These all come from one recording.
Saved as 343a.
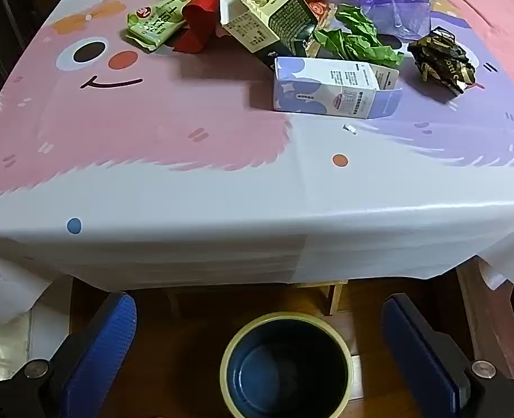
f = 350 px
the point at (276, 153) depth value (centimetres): 27.2
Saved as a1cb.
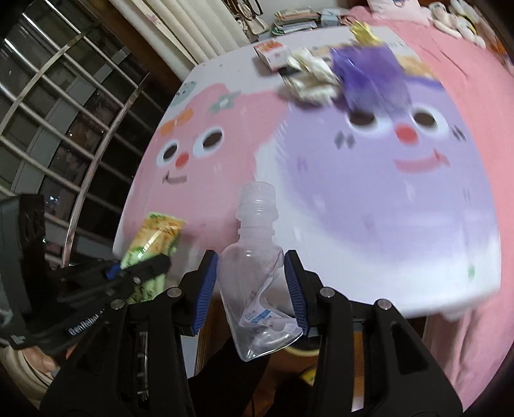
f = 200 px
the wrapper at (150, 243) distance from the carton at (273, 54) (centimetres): 38.1
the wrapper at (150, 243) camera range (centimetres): 17.8
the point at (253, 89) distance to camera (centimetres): 35.5
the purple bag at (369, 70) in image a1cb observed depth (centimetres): 18.0
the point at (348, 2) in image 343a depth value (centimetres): 41.7
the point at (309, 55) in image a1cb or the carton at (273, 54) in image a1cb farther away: carton at (273, 54) in image a1cb
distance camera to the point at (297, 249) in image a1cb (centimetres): 20.2
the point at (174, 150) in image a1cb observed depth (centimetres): 37.9
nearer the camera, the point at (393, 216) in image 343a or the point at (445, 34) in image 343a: point at (393, 216) in image 343a
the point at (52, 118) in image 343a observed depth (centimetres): 28.9
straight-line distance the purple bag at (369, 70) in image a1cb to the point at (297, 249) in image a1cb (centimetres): 24.3
